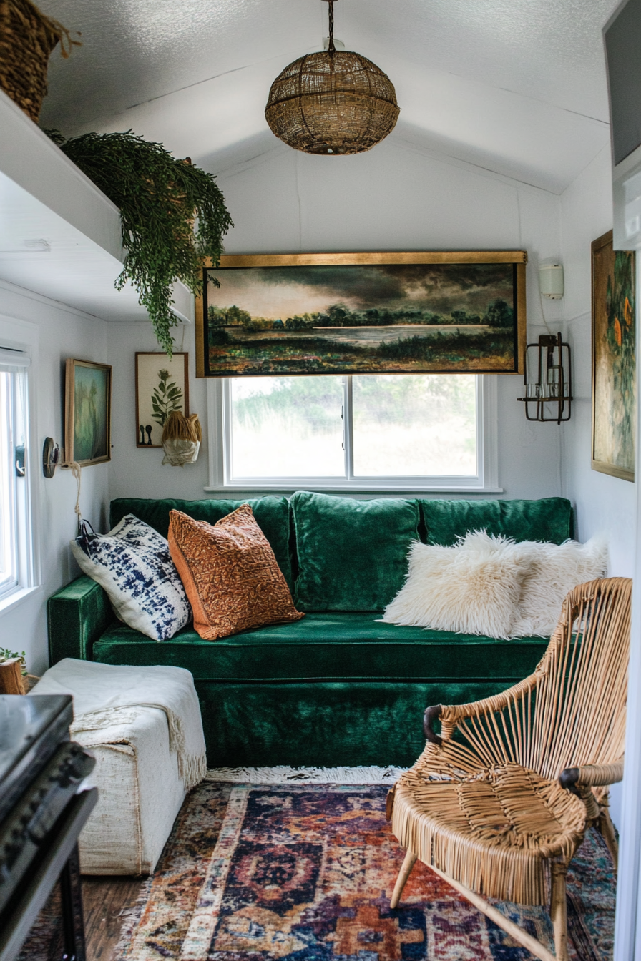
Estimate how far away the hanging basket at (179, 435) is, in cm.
392.8
